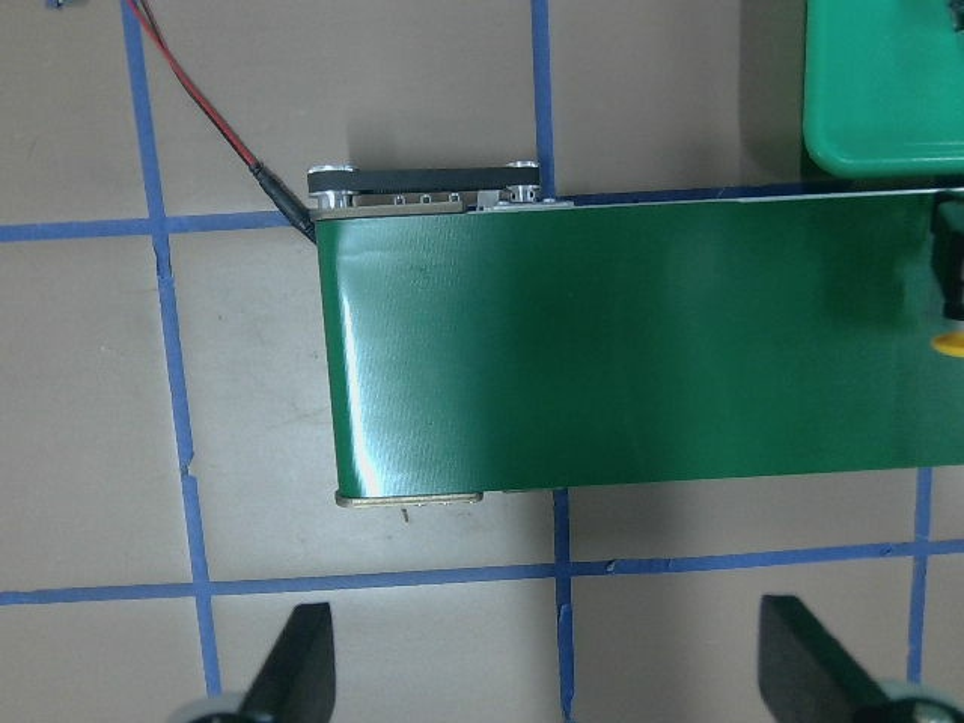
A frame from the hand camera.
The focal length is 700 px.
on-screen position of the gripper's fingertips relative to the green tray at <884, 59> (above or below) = Below
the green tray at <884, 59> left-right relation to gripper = Right
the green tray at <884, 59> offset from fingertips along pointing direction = 277mm
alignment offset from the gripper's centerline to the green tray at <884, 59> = Right 221mm and up 208mm
